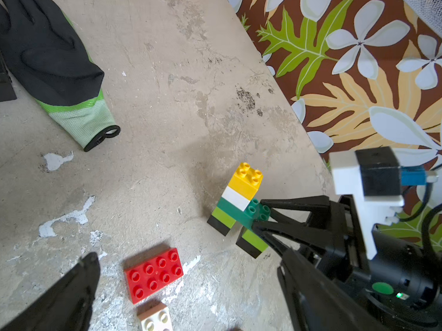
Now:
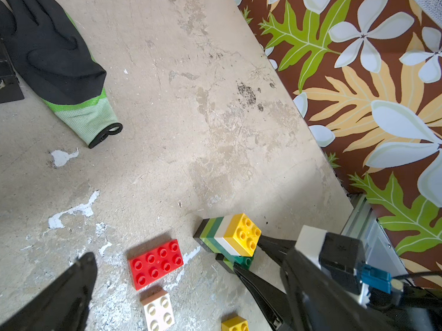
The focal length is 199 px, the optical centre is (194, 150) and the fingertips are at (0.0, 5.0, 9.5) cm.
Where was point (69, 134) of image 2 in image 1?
[64, 136]
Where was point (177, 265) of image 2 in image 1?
[177, 276]
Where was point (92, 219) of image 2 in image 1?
[87, 226]
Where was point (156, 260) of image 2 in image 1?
[155, 270]
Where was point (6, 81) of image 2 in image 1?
out of view
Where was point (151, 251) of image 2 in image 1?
[149, 261]
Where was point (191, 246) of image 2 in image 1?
[191, 255]
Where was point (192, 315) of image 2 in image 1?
[192, 330]
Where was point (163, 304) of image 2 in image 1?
[162, 318]
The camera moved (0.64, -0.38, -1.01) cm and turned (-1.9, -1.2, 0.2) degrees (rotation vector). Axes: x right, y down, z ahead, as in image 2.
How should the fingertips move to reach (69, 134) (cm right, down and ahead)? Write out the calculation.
In image 1: (64, 136)
Lens distortion: small
With the camera's turn undone = (64, 136) rotated by (1.9, 1.2, -0.2) degrees = (69, 130)
Parallax in y = 130 − 134 = -4 px, too small to triangulate
Depth ≈ 26.4 cm
Right of the camera = (x − centre x) × depth / focal length = (69 − 194) × 26.4 / 199 = -16.6 cm
Down from the camera = (y − centre y) × depth / focal length = (134 − 150) × 26.4 / 199 = -2.1 cm
Offset = (right, down, depth) − fingertips = (-16.6, -2.1, 26.4) − (0.0, 5.0, 9.5) = (-16.6, -7.1, 16.9) cm
Would the fingertips close on that exact spot? no
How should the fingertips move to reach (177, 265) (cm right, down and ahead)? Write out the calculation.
In image 1: (177, 276)
Lens distortion: small
With the camera's turn undone = (177, 276) rotated by (1.9, 1.2, -0.2) degrees = (182, 267)
Parallax in x = 182 − 177 = 5 px, too small to triangulate
Depth ≈ 25.3 cm
Right of the camera ≈ -2.2 cm
Down from the camera ≈ 13.7 cm
Offset = (right, down, depth) − fingertips = (-2.2, 13.7, 25.3) − (0.0, 5.0, 9.5) = (-2.2, 8.7, 15.8) cm
Would the fingertips close on that exact spot? no
